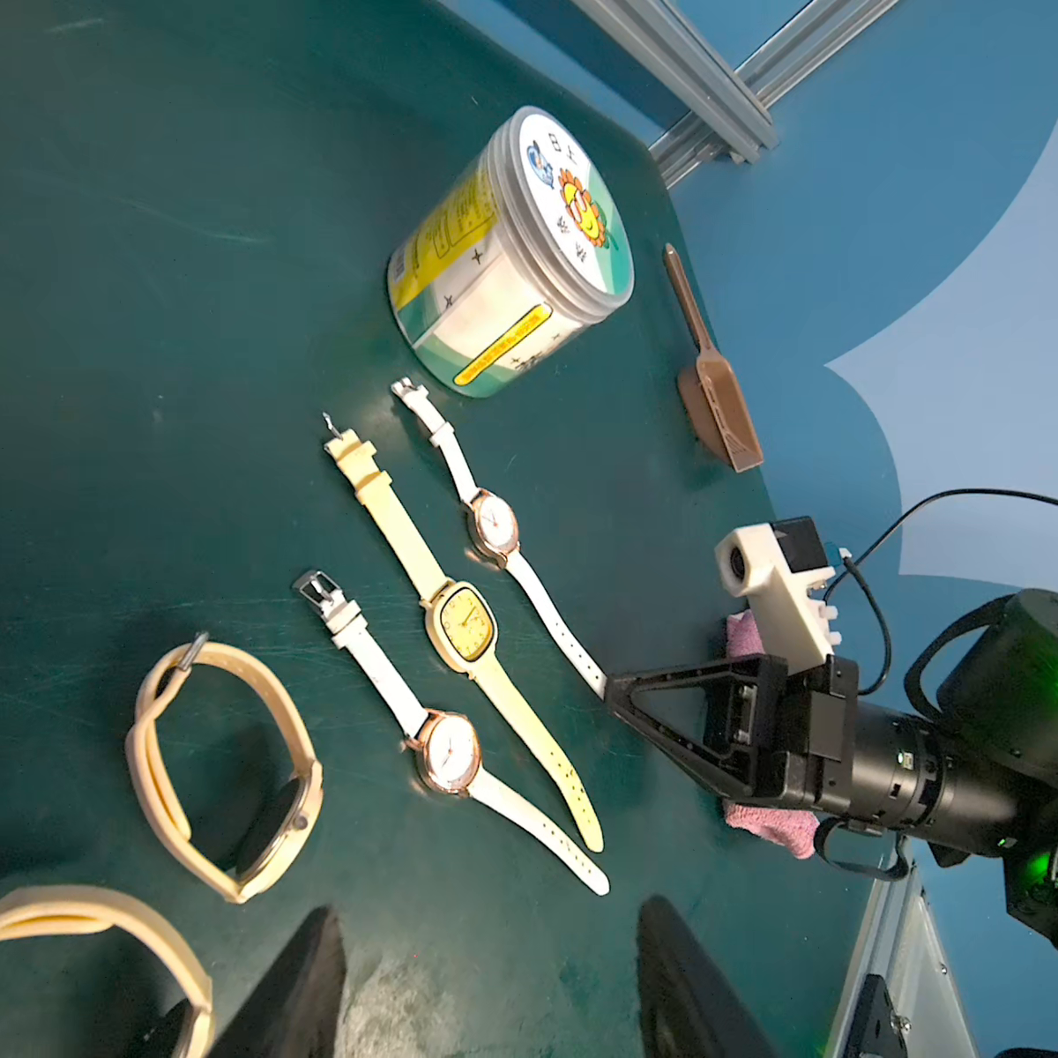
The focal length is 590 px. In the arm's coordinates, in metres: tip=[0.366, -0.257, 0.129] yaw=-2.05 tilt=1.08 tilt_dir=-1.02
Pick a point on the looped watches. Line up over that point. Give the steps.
Looped watches: pixel (243, 770)
Going straight down, the gripper lands at: (251, 884)
Gap right in the picture ≈ 0.003 m
Gap up in the picture ≈ 0.029 m
Picture right, in the arm's axes = (cos(yaw), sin(yaw)) = (cos(-2.05), sin(-2.05)) = (-0.461, -0.887)
Picture up, in the arm's axes = (-sin(yaw), cos(yaw)) = (0.887, -0.461)
Move = gap right × picture right + gap up × picture up = 0.003 × (-0.461, -0.887) + 0.029 × (0.887, -0.461) = (0.024, -0.016) m
Goal = tip + move = (0.366, -0.257) + (0.024, -0.016) = (0.390, -0.273) m
Distance to move = √(0.024² + (-0.016)²) = 0.029 m
Already lined up (within 0.02 m)? 0.029 ≥ 0.02, so no
